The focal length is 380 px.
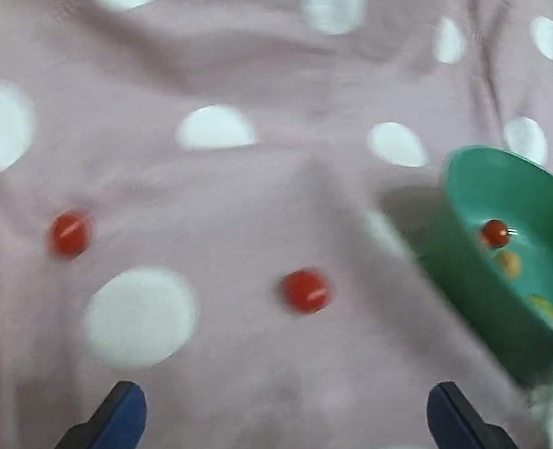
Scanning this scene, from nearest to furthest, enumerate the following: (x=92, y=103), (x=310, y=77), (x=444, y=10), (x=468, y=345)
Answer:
1. (x=468, y=345)
2. (x=92, y=103)
3. (x=310, y=77)
4. (x=444, y=10)

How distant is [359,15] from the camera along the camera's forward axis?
351mm

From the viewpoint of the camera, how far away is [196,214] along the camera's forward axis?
0.282m

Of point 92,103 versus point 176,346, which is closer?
point 176,346

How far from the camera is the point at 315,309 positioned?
0.752 feet

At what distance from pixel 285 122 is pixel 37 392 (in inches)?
12.45

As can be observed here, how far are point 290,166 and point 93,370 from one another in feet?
0.694

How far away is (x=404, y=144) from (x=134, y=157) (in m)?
0.292

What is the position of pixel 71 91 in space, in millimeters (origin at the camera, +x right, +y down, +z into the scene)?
(-165, -114, 266)

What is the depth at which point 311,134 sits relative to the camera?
15.16 inches

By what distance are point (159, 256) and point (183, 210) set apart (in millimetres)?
42

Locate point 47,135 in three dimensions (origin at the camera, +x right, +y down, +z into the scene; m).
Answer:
(-0.174, -0.074, 0.249)

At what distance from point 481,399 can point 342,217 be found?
0.155m

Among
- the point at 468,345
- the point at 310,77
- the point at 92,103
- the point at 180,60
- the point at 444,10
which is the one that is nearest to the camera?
the point at 468,345

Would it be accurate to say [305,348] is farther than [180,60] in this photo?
No

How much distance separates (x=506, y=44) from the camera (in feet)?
1.373

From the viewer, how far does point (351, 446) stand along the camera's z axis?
0.554 feet

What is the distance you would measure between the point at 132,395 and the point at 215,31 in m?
0.298

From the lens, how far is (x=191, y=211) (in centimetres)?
28.2

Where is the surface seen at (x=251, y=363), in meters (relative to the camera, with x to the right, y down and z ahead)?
(-0.015, 0.079, 0.207)

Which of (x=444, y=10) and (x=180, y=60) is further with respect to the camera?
(x=444, y=10)

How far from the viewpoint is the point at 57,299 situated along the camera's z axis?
21.9 centimetres

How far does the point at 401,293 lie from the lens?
225mm
